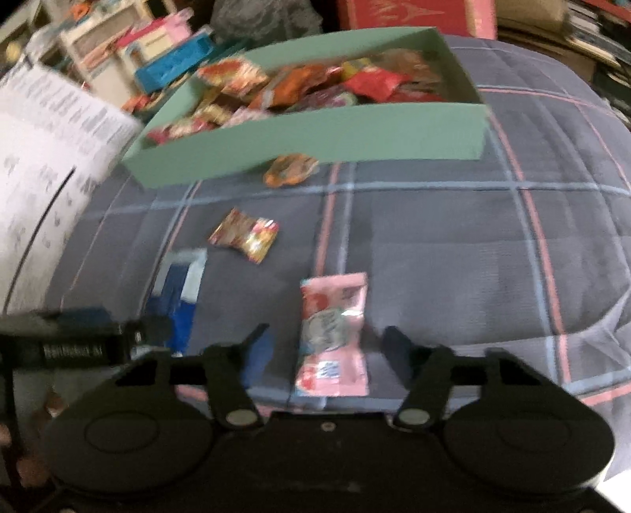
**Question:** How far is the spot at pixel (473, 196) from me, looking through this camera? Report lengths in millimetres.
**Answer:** Looks like 208 millimetres.

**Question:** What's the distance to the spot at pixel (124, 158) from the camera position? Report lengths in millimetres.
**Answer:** Approximately 271 millimetres.

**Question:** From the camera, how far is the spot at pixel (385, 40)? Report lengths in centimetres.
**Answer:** Close to 32.5 centimetres.

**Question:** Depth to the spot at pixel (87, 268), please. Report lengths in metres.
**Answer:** The camera is 0.275 metres from the spot at pixel (87, 268).

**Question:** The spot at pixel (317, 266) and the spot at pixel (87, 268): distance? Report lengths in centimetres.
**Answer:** Estimated: 29.9 centimetres.

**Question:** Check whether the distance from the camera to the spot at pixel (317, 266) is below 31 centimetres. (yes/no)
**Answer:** Yes.

